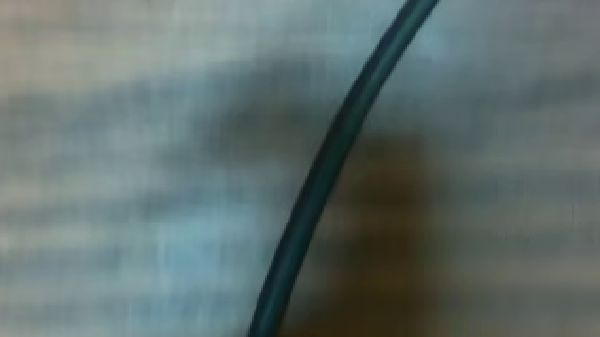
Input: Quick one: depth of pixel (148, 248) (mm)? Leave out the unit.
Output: 95
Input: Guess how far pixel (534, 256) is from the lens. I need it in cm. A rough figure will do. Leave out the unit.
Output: 9
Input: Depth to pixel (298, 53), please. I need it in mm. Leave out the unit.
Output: 95
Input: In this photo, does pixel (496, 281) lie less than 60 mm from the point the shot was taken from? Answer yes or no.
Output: no
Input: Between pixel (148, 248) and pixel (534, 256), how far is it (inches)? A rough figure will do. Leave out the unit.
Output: 2
